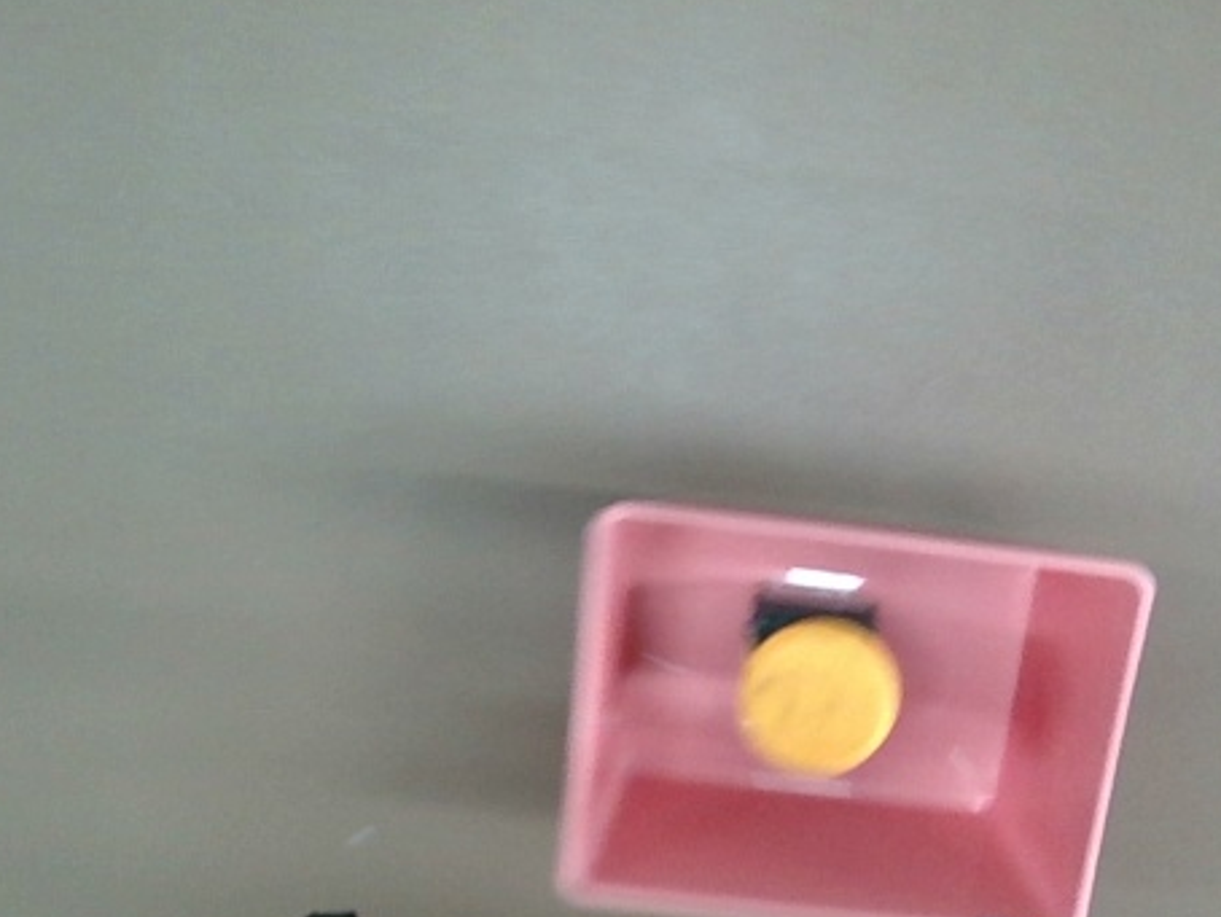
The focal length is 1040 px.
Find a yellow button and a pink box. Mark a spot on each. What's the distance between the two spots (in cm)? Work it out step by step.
Yellow button: at (821, 687), depth ≈ 25.8 cm
Pink box: at (969, 821), depth ≈ 34.7 cm
Gap in the image plane ≈ 7.9 cm
Depth gap = 34.7 − 25.8 = 8.9 cm
Straight-line distance = √(gap in the image plane² + depth gap²) = √(7.9² + 8.9²) = 11.9 cm
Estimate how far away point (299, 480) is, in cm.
32.8
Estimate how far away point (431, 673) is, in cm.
34.3
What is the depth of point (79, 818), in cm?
34.9
